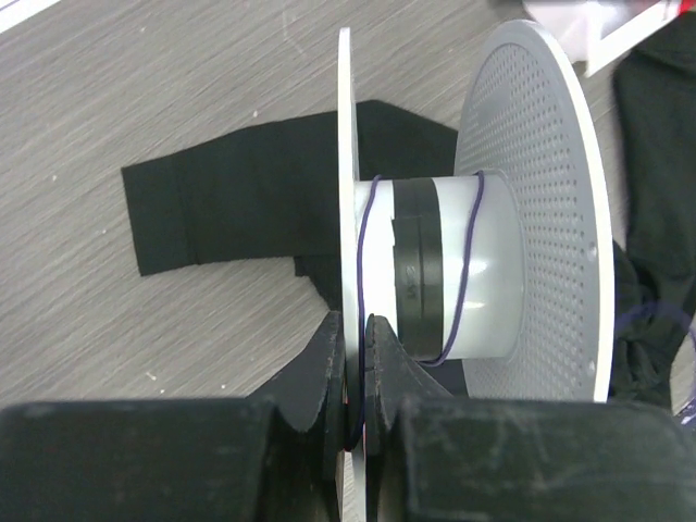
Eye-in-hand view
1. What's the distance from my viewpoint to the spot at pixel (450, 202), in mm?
Around 184 millimeters
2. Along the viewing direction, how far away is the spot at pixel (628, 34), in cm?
Around 47 centimeters
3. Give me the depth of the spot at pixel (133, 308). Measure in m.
Around 0.45 meters
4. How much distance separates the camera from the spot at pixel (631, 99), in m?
Around 0.49 meters
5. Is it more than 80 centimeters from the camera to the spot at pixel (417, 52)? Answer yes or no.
No
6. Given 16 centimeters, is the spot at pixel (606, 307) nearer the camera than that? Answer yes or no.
Yes
